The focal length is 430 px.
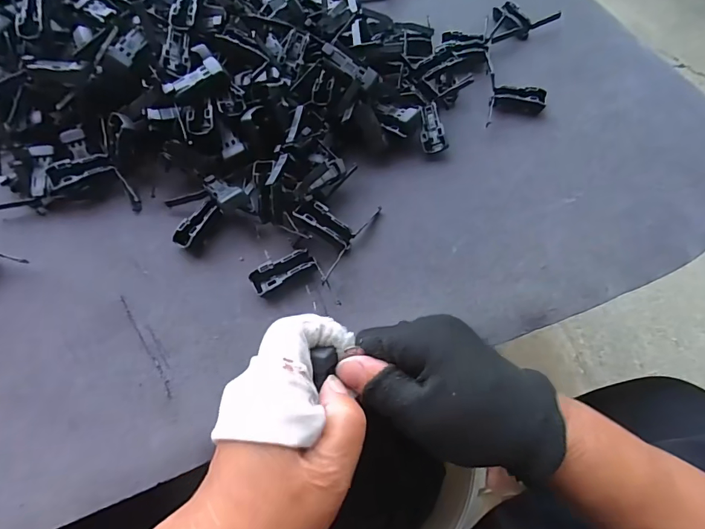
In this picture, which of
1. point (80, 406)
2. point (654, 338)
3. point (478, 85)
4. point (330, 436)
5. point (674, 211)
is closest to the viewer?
point (330, 436)

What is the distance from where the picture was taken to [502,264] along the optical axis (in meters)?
0.320

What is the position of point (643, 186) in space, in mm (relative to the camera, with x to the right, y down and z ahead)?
(241, -64, 345)

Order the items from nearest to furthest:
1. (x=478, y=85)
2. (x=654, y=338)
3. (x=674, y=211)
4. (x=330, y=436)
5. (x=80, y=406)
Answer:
(x=330, y=436) → (x=80, y=406) → (x=674, y=211) → (x=478, y=85) → (x=654, y=338)

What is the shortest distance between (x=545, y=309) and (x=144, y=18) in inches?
14.77

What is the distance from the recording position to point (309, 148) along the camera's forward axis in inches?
14.16

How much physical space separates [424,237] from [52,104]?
0.327m

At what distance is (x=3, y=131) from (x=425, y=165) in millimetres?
335

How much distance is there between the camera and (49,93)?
356mm

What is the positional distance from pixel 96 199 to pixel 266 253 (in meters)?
0.164

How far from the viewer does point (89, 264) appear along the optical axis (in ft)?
1.109

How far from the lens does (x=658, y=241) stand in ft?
1.045

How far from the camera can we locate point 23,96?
14.13 inches

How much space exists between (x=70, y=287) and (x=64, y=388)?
3.06 inches

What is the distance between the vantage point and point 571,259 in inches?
12.45

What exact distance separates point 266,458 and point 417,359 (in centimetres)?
8.7

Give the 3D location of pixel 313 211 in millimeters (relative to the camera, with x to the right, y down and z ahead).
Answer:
(-29, -40, 323)

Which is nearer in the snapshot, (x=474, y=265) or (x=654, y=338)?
(x=474, y=265)

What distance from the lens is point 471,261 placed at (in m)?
0.322

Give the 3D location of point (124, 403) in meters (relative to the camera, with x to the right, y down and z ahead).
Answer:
(-0.150, 0.091, 0.287)

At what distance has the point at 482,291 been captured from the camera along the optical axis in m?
0.310

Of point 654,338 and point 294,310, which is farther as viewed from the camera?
point 654,338
